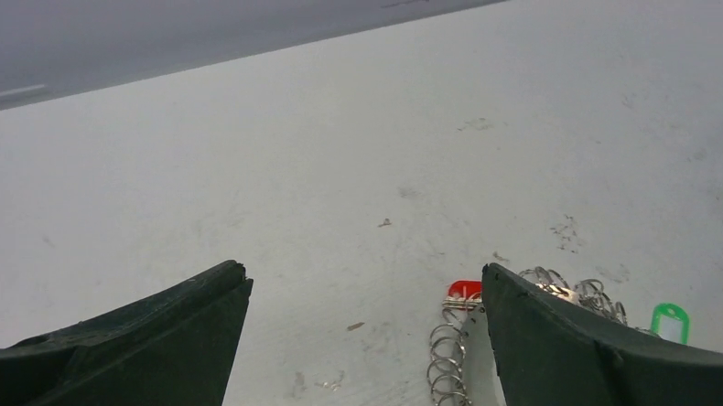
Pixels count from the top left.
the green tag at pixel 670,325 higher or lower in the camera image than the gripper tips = Lower.
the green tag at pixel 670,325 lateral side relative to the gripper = Right.
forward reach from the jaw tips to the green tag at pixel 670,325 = 4.5 cm.
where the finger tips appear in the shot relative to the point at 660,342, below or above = Above.
